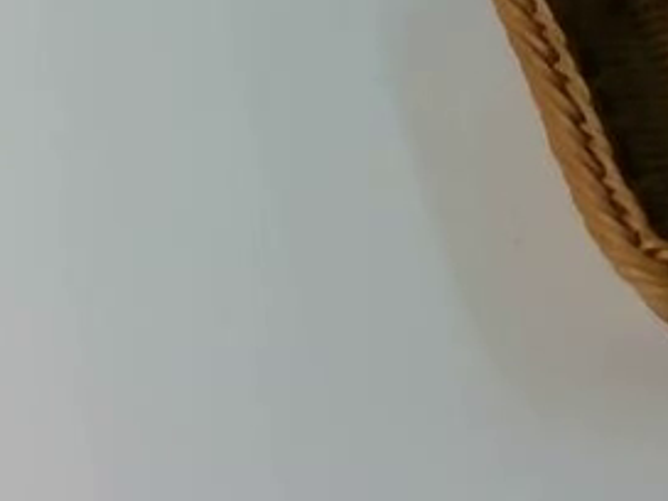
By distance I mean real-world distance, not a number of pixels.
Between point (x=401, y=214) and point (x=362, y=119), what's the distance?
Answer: The Euclidean distance from point (x=401, y=214) to point (x=362, y=119) measures 47 millimeters.
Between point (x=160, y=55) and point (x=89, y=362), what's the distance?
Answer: The Euclidean distance from point (x=160, y=55) to point (x=89, y=362) measures 140 millimeters.
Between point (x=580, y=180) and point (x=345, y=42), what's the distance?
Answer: The Euclidean distance from point (x=580, y=180) to point (x=345, y=42) measures 149 millimeters.
